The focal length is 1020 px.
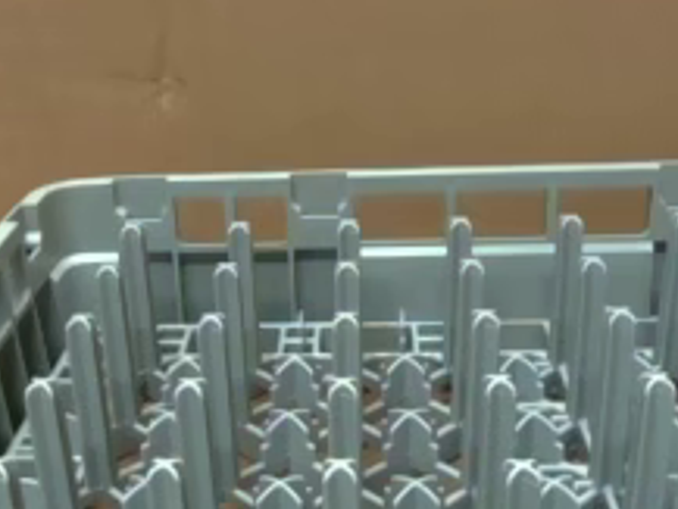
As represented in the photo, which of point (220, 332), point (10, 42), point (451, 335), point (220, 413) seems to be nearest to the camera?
point (220, 413)

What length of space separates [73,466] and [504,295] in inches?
9.99

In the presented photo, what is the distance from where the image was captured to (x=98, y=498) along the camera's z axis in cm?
41.8

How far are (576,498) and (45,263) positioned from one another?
0.282m

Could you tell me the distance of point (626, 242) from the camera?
1.773 ft

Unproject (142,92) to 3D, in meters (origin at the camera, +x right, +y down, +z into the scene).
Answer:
(-0.115, -0.094, 0.592)

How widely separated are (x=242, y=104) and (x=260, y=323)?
5.10 inches

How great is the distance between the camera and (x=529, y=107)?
58.5 cm

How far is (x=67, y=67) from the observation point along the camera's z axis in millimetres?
590

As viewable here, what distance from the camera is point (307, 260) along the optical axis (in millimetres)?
548

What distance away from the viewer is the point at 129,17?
1.897 feet

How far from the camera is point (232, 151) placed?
1.975 ft

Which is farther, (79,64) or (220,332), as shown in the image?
(79,64)

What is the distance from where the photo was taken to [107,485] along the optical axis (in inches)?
16.58

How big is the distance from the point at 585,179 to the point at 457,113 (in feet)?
0.304

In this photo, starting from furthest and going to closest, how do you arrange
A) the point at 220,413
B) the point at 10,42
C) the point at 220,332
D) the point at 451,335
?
the point at 10,42, the point at 451,335, the point at 220,332, the point at 220,413

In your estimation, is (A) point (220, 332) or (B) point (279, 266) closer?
(A) point (220, 332)

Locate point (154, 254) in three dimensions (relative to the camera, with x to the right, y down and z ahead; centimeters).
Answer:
(-9.9, 0.1, 54.2)

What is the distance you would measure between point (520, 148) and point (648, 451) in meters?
0.264

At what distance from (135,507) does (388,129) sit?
11.13 inches

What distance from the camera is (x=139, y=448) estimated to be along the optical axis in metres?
0.456

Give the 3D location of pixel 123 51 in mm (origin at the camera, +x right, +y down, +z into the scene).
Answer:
(-124, -116, 585)
